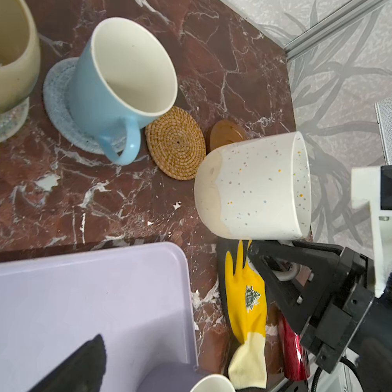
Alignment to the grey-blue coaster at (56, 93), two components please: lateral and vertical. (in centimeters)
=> 18.3 centimetres to the left; 6.2 centimetres up
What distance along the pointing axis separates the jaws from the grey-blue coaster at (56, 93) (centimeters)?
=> 24.3 centimetres
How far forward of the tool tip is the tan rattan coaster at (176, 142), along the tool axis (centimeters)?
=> 32.8 centimetres
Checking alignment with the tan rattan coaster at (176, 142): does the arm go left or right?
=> Left
